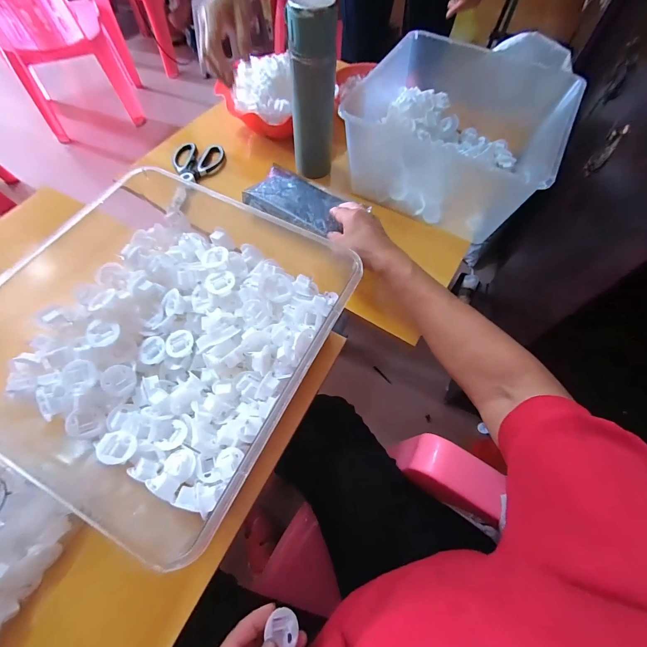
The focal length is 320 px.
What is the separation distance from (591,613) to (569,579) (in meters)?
0.021

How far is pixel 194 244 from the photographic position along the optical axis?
0.400m

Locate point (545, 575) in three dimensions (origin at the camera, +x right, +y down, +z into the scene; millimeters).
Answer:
(139, 158, 200)

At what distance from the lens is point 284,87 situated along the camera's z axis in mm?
565

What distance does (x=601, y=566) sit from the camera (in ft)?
0.573

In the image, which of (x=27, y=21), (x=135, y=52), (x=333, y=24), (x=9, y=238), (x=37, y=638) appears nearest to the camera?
(x=37, y=638)

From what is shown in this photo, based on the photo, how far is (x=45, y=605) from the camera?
1.003 ft

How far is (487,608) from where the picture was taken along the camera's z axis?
0.213 meters

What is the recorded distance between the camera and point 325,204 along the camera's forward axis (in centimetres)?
51.2

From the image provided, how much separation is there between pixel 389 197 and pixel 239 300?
0.324 meters

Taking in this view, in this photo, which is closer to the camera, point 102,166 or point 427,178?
point 427,178

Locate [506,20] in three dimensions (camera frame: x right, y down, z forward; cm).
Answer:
(88.6, -146.6, 154.8)

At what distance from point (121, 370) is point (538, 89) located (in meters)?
1.164

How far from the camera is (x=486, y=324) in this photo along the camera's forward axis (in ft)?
1.070

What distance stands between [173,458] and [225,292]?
0.602 ft

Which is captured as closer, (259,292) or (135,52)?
(259,292)

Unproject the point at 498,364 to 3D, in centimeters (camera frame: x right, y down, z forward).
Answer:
(16.8, 4.0, 30.8)

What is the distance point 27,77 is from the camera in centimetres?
121.4

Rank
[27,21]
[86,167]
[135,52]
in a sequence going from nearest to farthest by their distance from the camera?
1. [27,21]
2. [86,167]
3. [135,52]

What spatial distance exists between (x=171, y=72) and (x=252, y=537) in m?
2.061

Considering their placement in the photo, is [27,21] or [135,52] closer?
[27,21]

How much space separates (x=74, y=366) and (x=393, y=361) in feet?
2.485

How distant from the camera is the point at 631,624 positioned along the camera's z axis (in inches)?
5.86
